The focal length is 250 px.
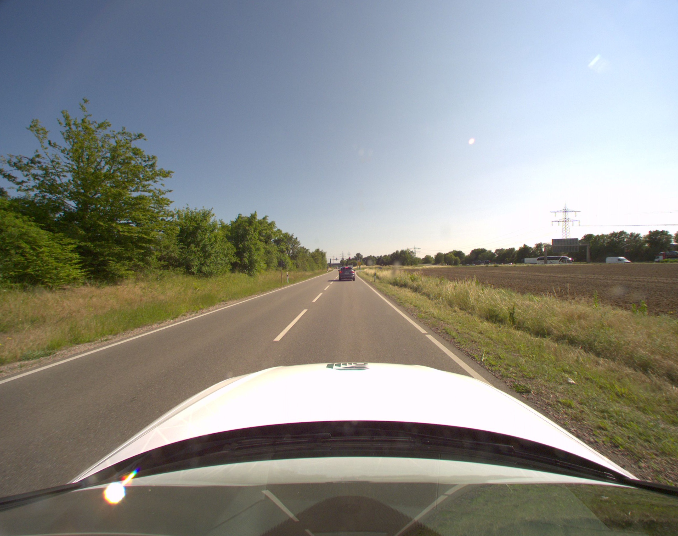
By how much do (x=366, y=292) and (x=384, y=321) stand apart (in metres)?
8.12

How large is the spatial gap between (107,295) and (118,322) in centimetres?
373

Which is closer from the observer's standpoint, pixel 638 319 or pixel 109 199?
pixel 638 319

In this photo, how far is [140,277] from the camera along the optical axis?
41.7 ft

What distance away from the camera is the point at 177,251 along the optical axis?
15730 mm

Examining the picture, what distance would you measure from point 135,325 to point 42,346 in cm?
187

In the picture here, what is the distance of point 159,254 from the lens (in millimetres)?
13366

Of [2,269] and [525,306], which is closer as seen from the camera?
[525,306]

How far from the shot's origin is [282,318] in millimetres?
7692

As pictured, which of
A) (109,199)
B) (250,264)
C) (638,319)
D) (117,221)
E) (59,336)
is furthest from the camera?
(250,264)

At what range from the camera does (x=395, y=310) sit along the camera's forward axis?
28.8 ft

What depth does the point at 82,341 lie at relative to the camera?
18.7 feet

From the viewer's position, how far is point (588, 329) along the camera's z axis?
4.91m

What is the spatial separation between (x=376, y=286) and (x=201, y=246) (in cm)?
1290

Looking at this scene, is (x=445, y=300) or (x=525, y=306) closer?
(x=525, y=306)

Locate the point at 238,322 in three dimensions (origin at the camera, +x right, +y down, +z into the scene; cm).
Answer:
(-296, 157, 718)

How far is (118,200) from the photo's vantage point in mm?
9949

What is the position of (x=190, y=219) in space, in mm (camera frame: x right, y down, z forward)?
(-10525, -3168, 17369)

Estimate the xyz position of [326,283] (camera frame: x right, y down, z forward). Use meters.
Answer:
(-1.69, 1.58, 24.79)

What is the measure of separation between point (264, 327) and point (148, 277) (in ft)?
32.9

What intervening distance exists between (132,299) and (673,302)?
823 inches

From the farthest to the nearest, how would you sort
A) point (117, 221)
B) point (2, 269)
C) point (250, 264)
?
point (250, 264)
point (117, 221)
point (2, 269)

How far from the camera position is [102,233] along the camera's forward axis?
1030cm
